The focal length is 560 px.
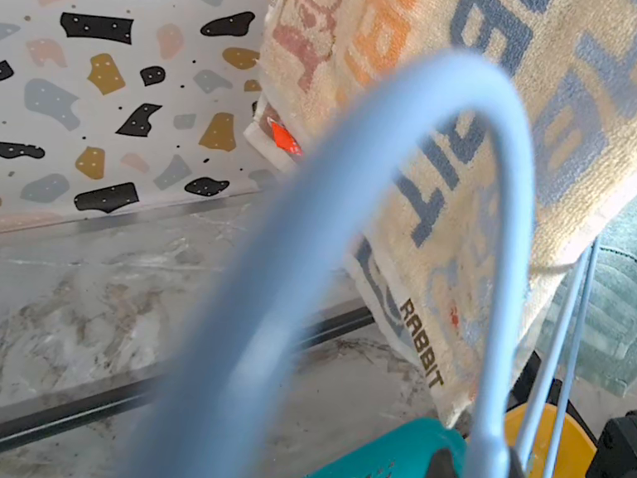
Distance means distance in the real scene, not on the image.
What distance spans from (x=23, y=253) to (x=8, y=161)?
89mm

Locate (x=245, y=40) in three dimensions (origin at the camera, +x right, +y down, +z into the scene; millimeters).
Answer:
(-68, -186, 571)

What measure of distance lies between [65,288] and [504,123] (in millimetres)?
588

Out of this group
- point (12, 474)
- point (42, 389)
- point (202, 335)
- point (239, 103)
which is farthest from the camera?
point (239, 103)

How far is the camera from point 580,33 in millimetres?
178

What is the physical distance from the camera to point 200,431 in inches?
1.85

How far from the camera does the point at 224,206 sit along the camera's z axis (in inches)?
27.33

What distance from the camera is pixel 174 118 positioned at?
60.9cm

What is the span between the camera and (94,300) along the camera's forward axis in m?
0.597

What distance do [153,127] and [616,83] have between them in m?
0.512

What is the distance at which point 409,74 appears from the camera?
5.0 cm

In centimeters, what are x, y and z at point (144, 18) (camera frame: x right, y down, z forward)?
(-14.4, -18.1, 51.7)

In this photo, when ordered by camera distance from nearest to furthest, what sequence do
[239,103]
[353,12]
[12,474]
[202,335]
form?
[202,335] < [353,12] < [12,474] < [239,103]

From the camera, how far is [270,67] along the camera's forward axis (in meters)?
0.344

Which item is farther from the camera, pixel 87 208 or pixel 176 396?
pixel 87 208

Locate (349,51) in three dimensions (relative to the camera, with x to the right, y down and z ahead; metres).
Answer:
(0.018, -0.098, 0.310)

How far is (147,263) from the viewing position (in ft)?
2.064

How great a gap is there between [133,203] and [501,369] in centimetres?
63.0

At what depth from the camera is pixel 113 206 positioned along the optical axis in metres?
0.661

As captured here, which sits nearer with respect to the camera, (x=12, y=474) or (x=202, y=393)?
(x=202, y=393)

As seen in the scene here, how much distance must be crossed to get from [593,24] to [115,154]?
0.522 m

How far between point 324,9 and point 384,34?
52 millimetres
